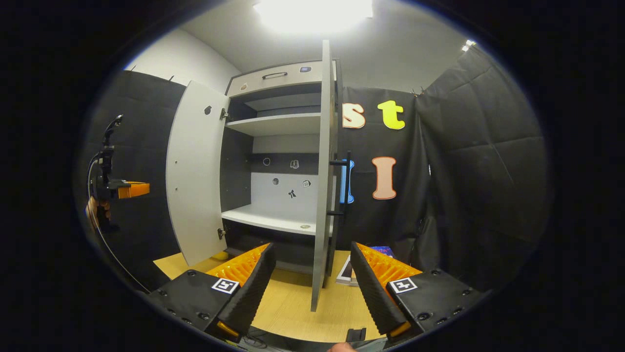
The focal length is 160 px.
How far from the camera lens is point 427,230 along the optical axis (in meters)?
0.757

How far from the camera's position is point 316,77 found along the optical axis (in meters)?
0.447

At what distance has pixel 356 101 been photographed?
0.946m

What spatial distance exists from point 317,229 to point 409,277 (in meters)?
0.172

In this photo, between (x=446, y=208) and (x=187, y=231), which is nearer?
(x=187, y=231)

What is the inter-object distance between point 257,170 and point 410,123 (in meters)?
1.057

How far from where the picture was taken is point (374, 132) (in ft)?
3.051

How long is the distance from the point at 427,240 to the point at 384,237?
0.309 m

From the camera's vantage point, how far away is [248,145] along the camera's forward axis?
29.76 inches

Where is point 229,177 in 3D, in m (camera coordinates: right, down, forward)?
(-0.387, -0.013, 0.648)

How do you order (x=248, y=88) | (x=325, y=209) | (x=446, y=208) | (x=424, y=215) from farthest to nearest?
(x=424, y=215) > (x=446, y=208) > (x=248, y=88) > (x=325, y=209)

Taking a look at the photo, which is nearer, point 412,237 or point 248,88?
point 248,88

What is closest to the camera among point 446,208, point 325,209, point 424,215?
point 325,209

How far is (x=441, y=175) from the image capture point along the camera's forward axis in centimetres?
68.4

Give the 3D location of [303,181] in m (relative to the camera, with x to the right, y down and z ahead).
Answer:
(-0.051, 0.010, 0.768)

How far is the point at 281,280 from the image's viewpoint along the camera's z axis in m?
0.560

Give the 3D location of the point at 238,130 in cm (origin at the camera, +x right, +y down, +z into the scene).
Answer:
(-34.6, -25.7, 62.6)

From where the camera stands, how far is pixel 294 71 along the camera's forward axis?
46.6 cm

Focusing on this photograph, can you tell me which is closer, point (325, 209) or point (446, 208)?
point (325, 209)

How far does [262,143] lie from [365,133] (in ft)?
2.113

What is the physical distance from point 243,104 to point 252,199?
57.8 cm

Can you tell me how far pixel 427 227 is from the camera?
2.528 feet

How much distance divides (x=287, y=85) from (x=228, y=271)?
2.016 feet
